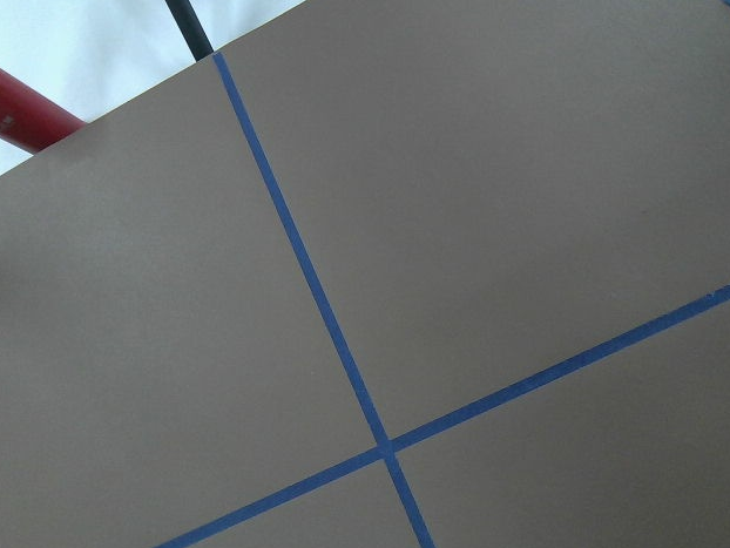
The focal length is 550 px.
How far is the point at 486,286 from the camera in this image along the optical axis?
43.2 cm

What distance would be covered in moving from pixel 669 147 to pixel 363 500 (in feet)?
1.19

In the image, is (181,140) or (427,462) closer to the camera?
(427,462)

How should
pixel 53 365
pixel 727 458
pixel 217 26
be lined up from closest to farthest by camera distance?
1. pixel 727 458
2. pixel 53 365
3. pixel 217 26

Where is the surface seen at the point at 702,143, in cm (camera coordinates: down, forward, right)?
(-10.0, 41.6, 25.8)

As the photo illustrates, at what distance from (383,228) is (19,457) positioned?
0.39 meters

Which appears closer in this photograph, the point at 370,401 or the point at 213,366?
the point at 370,401

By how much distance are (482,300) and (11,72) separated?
0.69 metres

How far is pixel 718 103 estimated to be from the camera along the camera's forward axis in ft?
1.37

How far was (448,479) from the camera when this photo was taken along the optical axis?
41.2 centimetres

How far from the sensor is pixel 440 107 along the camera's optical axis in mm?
466

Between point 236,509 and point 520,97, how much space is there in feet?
1.35

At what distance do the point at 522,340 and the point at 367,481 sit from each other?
0.16m

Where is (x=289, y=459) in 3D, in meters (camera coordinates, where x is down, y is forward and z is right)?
(0.150, 0.441, -0.061)

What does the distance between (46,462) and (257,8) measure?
1.747ft

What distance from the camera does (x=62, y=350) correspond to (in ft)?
1.65

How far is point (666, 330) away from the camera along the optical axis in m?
0.40

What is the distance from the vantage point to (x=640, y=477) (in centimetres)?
38.5

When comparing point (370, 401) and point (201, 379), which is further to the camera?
point (201, 379)

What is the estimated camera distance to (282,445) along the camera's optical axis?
1.458 feet

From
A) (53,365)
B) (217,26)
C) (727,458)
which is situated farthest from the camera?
(217,26)

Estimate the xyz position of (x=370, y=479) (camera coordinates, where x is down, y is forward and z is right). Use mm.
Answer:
(160, 425, 4)

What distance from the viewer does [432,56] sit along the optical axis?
18.76 inches
